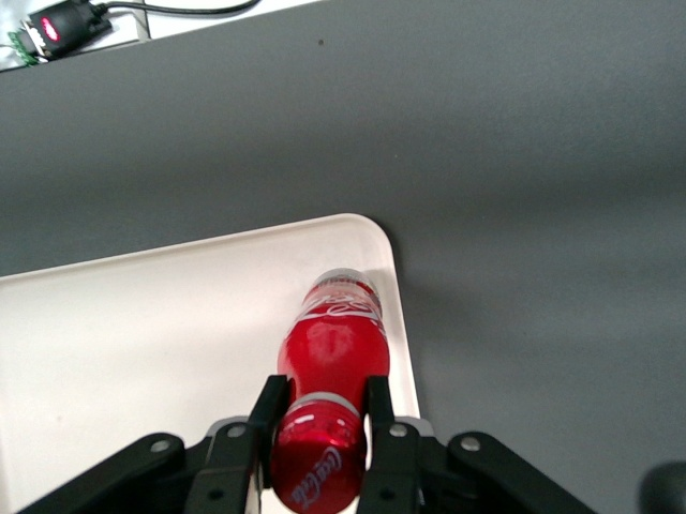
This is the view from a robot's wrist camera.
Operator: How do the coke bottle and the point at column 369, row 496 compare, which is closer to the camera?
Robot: That would be the point at column 369, row 496.
